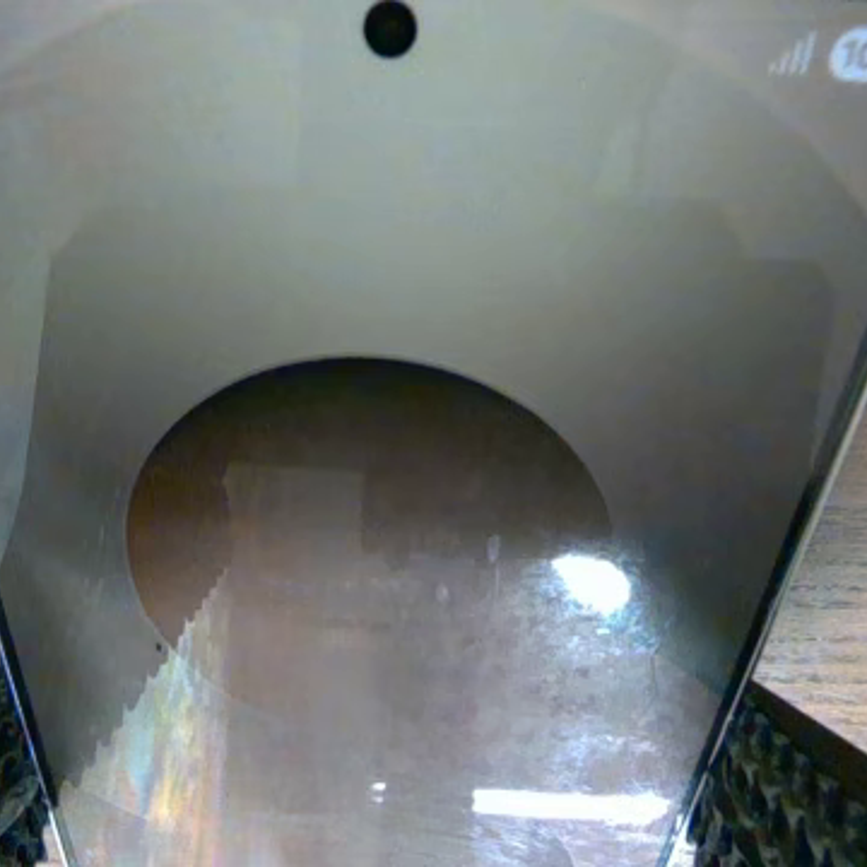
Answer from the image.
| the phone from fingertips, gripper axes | Right by 0.2 centimetres, up by 5.5 centimetres, back by 0.7 centimetres. |
